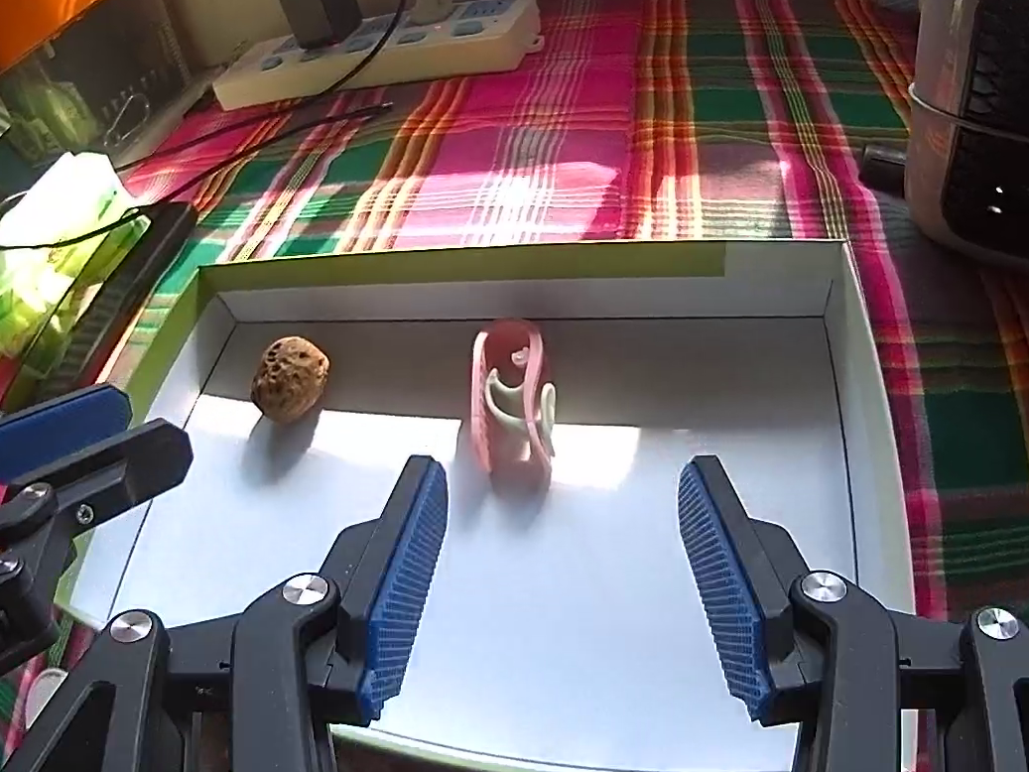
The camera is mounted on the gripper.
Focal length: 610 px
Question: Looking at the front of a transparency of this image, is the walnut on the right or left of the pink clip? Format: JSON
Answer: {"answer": "left"}

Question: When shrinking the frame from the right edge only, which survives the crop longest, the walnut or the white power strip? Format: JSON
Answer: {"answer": "the walnut"}

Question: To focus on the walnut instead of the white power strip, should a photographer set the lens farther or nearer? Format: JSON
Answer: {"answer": "nearer"}

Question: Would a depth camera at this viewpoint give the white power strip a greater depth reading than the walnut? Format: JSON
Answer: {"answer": "yes"}

